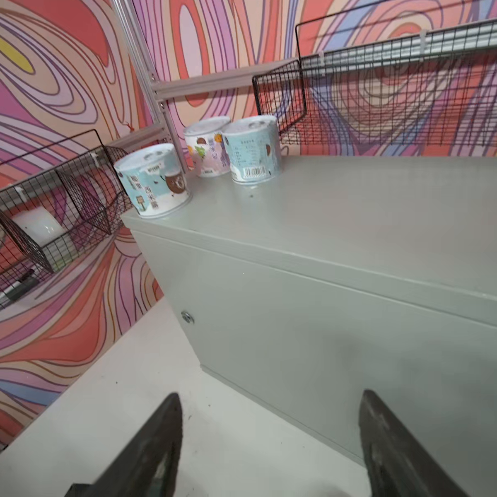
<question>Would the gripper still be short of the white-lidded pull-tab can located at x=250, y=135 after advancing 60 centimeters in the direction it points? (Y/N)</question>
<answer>N</answer>
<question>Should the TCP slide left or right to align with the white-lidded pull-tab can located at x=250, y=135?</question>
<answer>left</answer>
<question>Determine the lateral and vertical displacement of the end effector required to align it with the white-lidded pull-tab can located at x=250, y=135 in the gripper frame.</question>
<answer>left 1.5 centimeters, then up 5.0 centimeters</answer>
